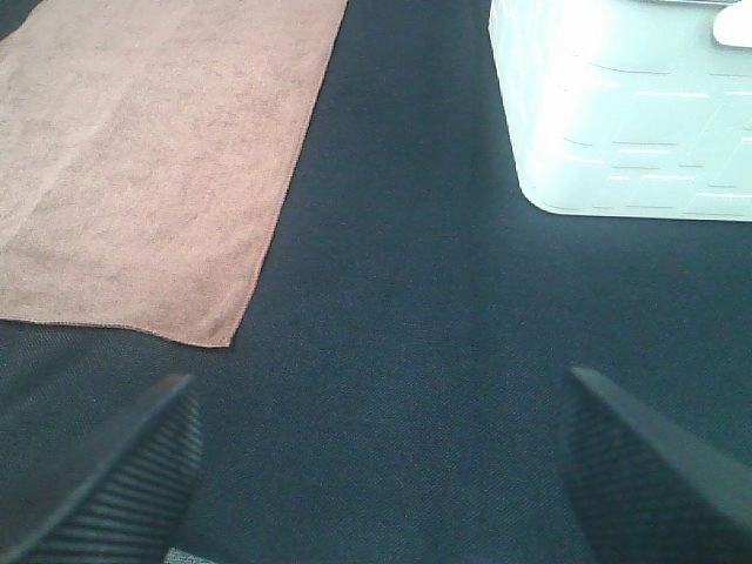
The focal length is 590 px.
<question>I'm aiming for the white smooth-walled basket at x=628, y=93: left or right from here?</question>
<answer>right</answer>
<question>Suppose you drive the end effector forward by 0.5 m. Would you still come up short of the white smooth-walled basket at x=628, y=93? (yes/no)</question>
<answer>no</answer>
